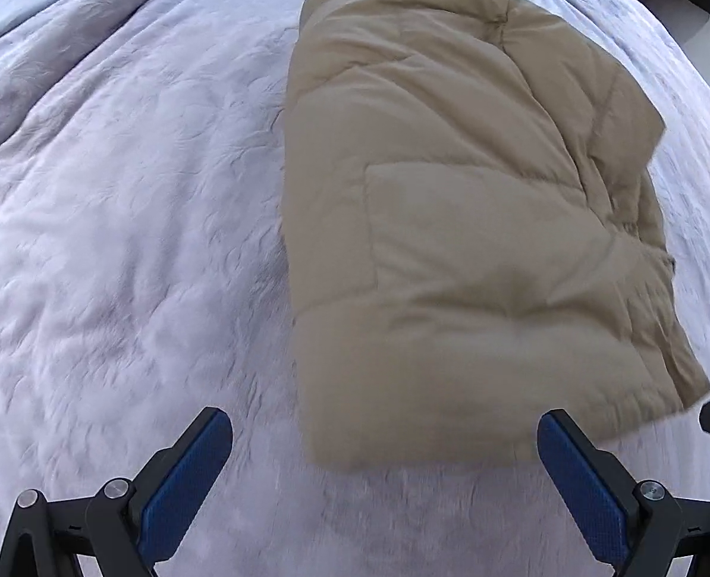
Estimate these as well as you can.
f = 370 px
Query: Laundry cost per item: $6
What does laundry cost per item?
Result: Laundry costs $6 per item.
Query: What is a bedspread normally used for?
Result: It is normally used to cover a bed.
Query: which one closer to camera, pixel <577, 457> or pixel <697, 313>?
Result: Pixel <577, 457>.
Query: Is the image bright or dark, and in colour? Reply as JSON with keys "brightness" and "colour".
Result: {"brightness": "bright", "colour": true}
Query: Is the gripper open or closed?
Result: The gripper is open.
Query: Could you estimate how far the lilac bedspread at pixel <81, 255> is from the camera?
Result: 24.3cm.
